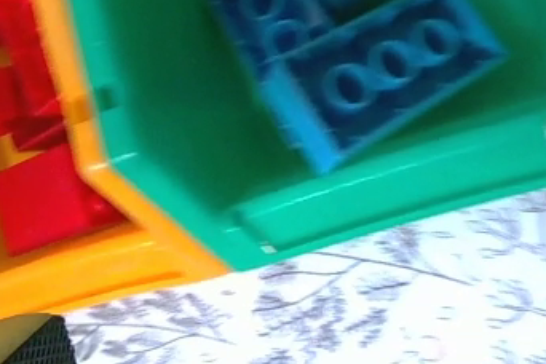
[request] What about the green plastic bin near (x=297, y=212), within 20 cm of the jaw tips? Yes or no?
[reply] Yes.
